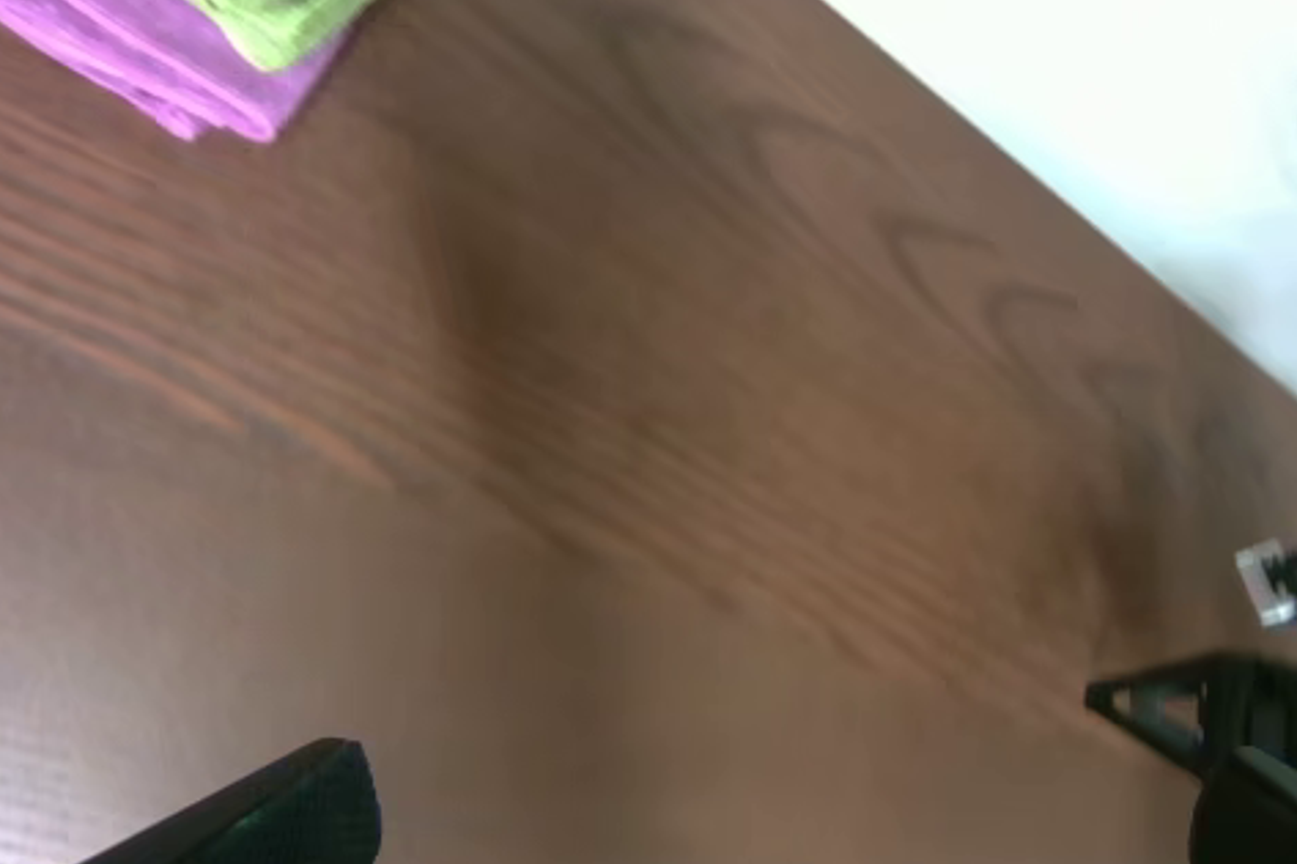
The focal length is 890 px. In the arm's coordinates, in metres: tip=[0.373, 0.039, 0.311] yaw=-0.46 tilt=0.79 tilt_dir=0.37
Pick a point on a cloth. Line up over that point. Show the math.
Cloth: at (116, 28)
Spot straight below the gripper: (324, 613)
Offset right in the picture ≈ -0.082 m
Offset up in the picture ≈ 0.209 m
Picture right, in the arm's axes = (cos(yaw), sin(yaw)) = (cos(-0.46), sin(-0.46)) = (0.896, -0.444)
Picture up, in the arm's axes = (-sin(yaw), cos(yaw)) = (0.444, 0.896)
Move = offset right × picture right + offset up × picture up = -0.082 × (0.896, -0.444) + 0.209 × (0.444, 0.896) = (0.019, 0.224) m
Goal = tip + move = (0.373, 0.039) + (0.019, 0.224) = (0.392, 0.263) m
Distance to move = √(0.019² + 0.224²) = 0.225 m
Lined up before the move (within 0.02 m)? 0.225 ≥ 0.02, so no
